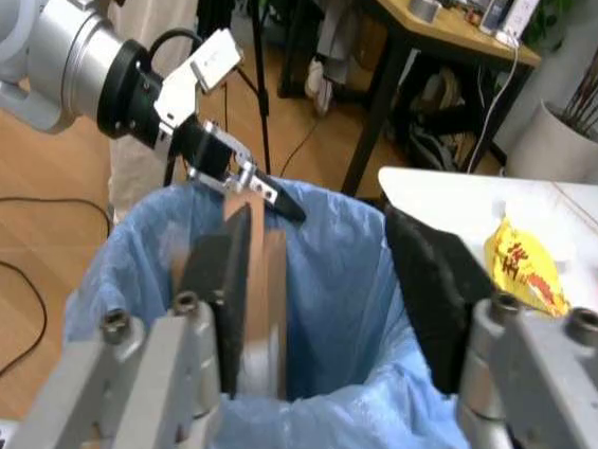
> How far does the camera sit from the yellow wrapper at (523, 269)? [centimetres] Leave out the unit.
37.5
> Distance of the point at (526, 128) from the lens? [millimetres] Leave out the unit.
2173
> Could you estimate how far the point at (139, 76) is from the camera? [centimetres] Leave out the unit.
30.9
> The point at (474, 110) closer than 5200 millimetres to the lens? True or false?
true
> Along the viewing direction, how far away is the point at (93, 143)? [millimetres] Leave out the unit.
1357
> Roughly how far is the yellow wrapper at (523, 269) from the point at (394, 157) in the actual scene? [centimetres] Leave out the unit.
195.9
